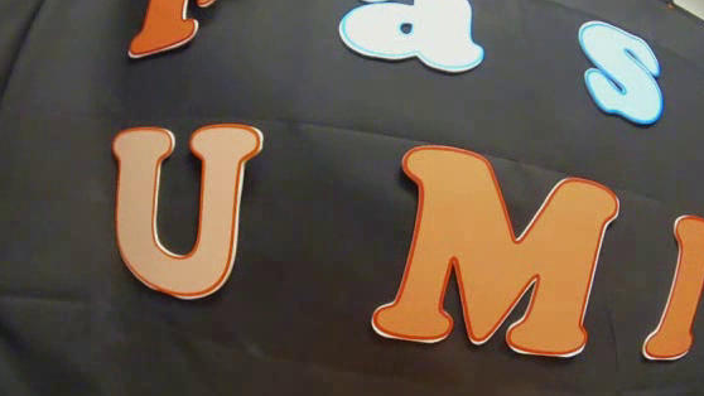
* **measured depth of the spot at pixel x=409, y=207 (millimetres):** 603
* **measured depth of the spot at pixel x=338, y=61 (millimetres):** 656
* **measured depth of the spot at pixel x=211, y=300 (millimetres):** 598
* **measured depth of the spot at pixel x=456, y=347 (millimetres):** 574
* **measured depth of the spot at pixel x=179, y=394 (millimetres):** 577
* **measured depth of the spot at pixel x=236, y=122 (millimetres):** 633
